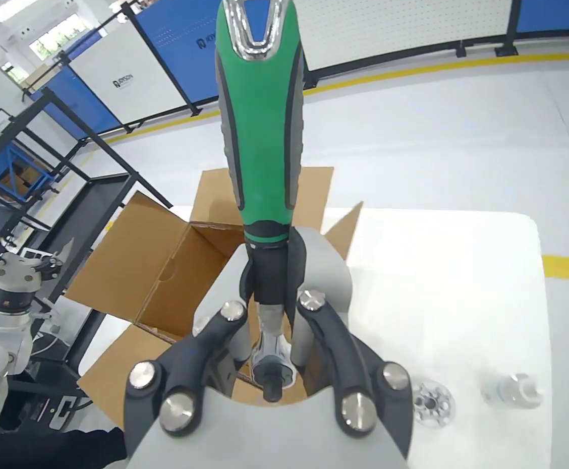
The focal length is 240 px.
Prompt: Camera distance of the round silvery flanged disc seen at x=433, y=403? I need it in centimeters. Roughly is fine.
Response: ~35 centimetres

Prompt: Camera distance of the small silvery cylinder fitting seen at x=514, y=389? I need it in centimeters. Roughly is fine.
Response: ~26 centimetres

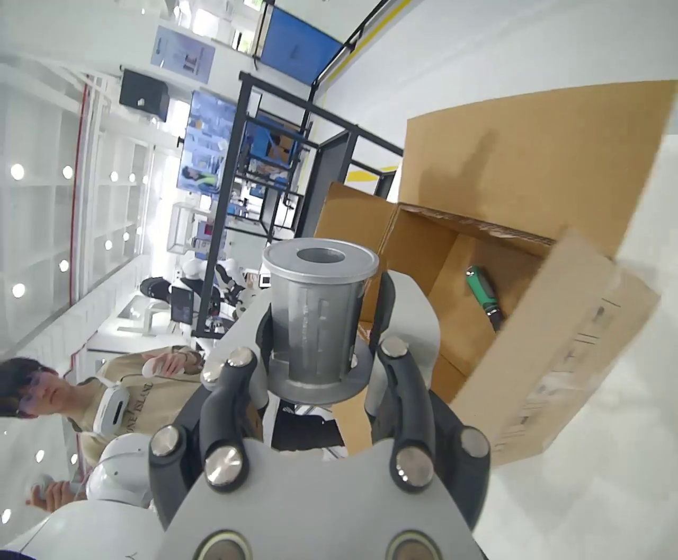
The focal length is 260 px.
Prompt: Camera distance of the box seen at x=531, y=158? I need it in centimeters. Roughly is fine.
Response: ~21 centimetres

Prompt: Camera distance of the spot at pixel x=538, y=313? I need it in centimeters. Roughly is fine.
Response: ~18 centimetres

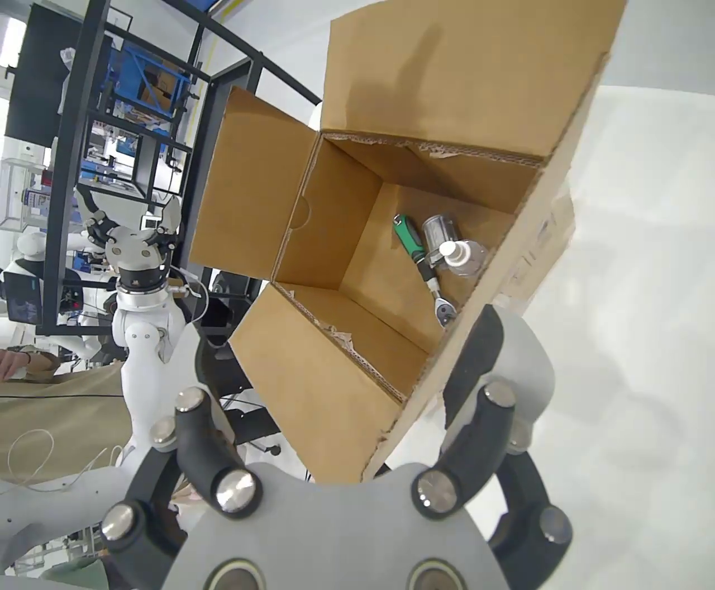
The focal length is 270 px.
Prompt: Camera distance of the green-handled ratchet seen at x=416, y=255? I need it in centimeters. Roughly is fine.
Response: ~41 centimetres

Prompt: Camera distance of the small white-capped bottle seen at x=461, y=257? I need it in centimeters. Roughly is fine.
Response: ~29 centimetres

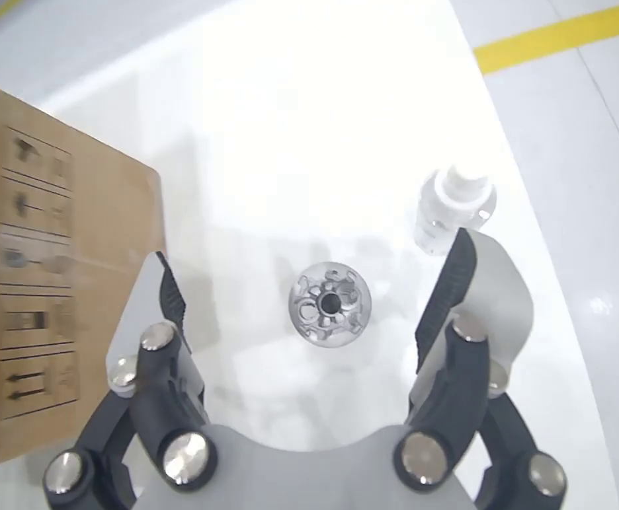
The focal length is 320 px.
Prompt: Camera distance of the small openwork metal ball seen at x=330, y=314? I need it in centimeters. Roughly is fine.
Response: ~22 centimetres

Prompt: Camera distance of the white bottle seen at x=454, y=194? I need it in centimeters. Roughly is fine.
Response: ~15 centimetres

